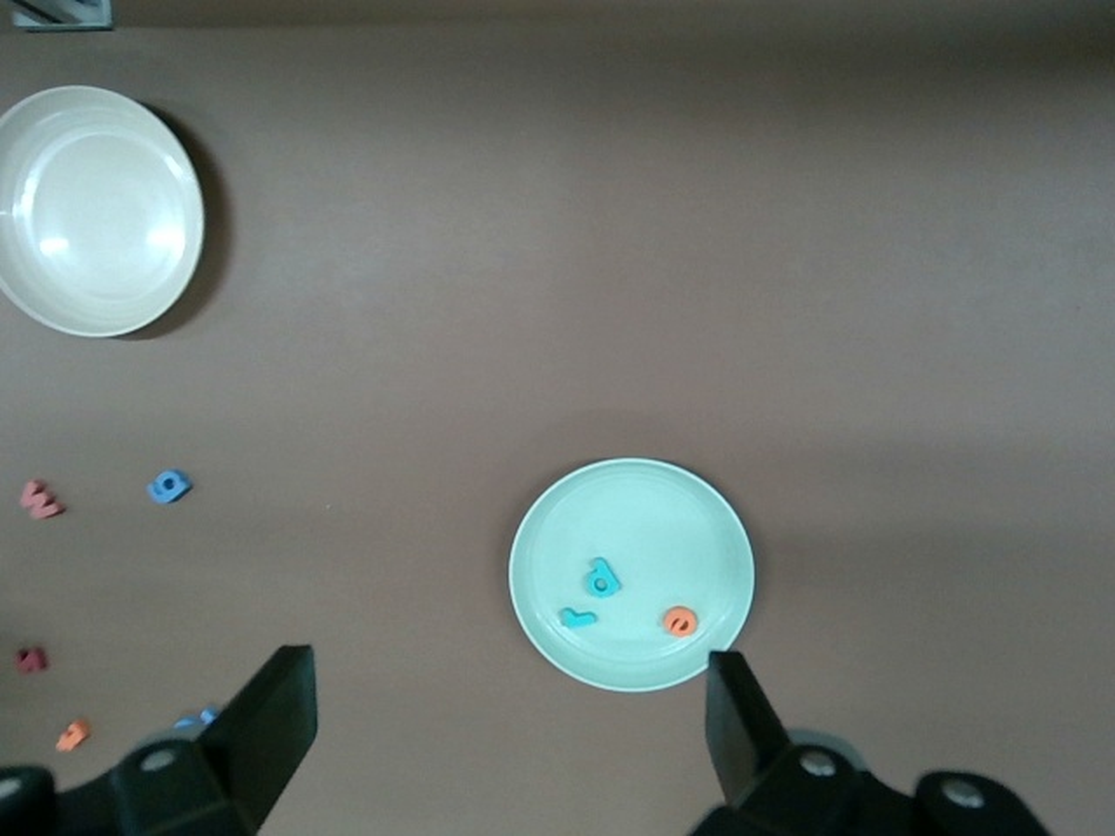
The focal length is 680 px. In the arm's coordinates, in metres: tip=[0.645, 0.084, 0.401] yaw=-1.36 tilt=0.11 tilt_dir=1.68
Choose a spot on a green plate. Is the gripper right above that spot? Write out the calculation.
Green plate: pixel (668, 539)
Going straight down, the gripper lands at: (596, 441)
Gap right in the image: about 0.059 m
Gap up in the image: about -0.081 m
Image right, in the arm's axes = (cos(yaw), sin(yaw)) = (cos(-1.36), sin(-1.36)) = (0.209, -0.978)
Image up, in the arm's axes = (-sin(yaw), cos(yaw)) = (0.978, 0.209)
Move = gap right * image right + gap up * image up = 0.059 * (0.209, -0.978) + (-0.081) * (0.978, 0.209) = (-0.067, -0.075) m
New position = tip + move = (0.645, 0.084) + (-0.067, -0.075) = (0.578, 0.009) m
Length of the move = sqrt((-0.067)^2 + (-0.075)^2) = 0.101 m
Lined up (within 0.02 m)? 0.101 >= 0.02, so no
